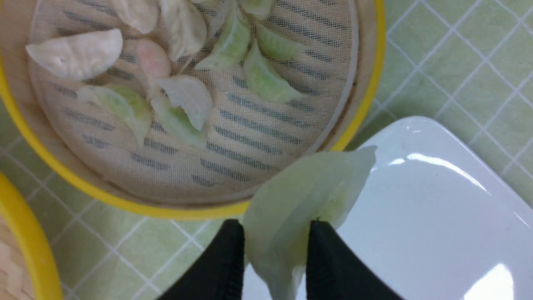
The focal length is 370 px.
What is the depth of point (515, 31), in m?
0.345
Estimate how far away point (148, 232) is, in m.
0.300
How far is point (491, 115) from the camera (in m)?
0.334
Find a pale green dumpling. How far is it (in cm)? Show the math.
Position in the image: (269, 86)
Opposite edges: (254, 92), (276, 72)
Size in pixels = sqrt((276 - 254)^2 + (92 - 72)^2) = 30 px
Physical size: about 2.1 cm
Depth = focal length * physical size / size in pixels = 370 * 2.1 / 30 = 25.9 cm
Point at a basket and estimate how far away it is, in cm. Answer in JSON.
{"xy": [43, 138], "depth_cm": 22.2}
